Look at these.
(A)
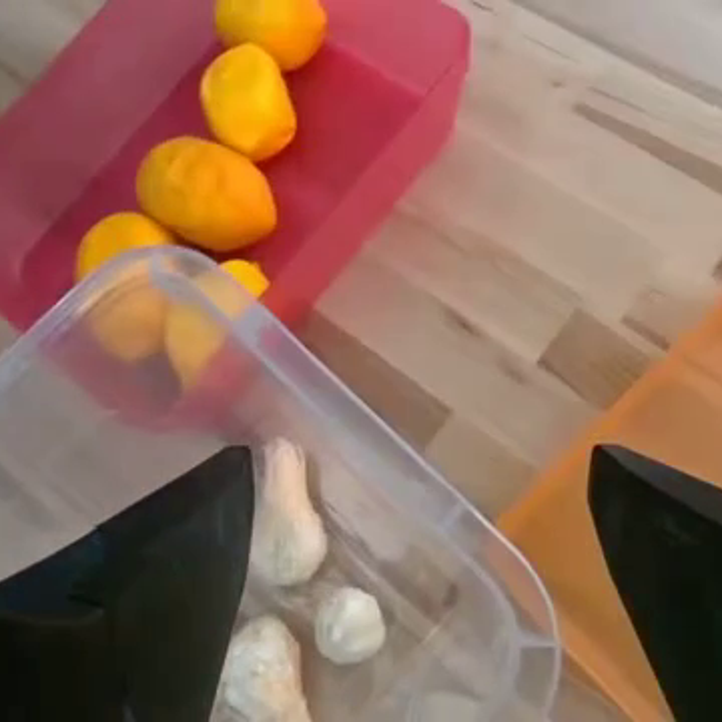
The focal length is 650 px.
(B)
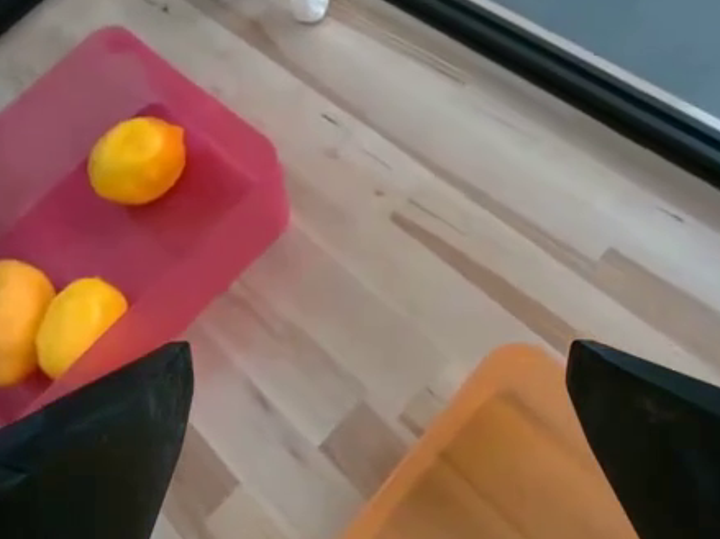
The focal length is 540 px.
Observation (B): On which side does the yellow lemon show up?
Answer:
left
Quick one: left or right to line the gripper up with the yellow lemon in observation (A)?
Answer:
left
